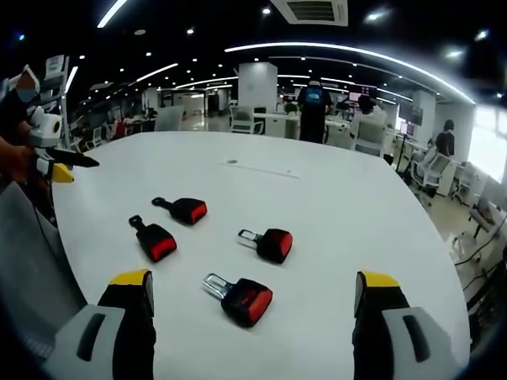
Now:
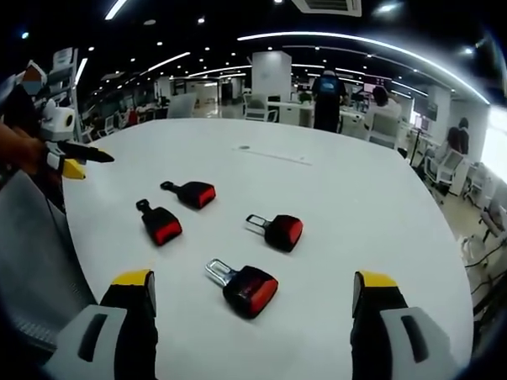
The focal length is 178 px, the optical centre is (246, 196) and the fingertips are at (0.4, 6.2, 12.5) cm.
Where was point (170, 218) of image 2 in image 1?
[164, 234]
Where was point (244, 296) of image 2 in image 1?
[241, 307]
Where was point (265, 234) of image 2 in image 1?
[257, 248]
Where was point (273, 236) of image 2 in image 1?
[265, 249]
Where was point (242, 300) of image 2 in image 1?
[240, 311]
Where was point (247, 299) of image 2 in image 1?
[245, 309]
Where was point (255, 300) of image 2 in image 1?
[252, 310]
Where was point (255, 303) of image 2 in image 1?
[252, 313]
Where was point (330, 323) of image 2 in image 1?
[326, 329]
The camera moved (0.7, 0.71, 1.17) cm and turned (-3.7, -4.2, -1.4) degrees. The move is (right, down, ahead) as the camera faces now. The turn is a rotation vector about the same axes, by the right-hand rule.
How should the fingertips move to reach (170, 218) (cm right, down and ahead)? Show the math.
In image 1: (164, 234)
Lens distortion: small
Without the rotation = (164, 234) rotated by (3.7, 4.2, 1.4) degrees = (179, 219)
Disparity in x = 179 - 170 = 9 px, too small to triangulate
Depth by eye ≈ 26.6 cm
Right of the camera ≈ -12.2 cm
Down from the camera ≈ 3.4 cm
Offset = (right, down, depth) - fingertips = (-12.2, 3.4, 26.6) - (0.4, 6.2, 12.5) = (-12.6, -2.8, 14.1) cm
Between the fingers? no
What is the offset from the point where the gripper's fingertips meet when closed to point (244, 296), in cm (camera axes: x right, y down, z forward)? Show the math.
In image 1: (241, 307)
Lens distortion: too large to triangulate
Depth by eye ≈ 16.5 cm
Right of the camera ≈ -0.2 cm
Down from the camera ≈ 10.4 cm
Offset = (right, down, depth) - fingertips = (-0.2, 10.4, 16.5) - (0.4, 6.2, 12.5) = (-0.6, 4.2, 4.0) cm
Between the fingers? no
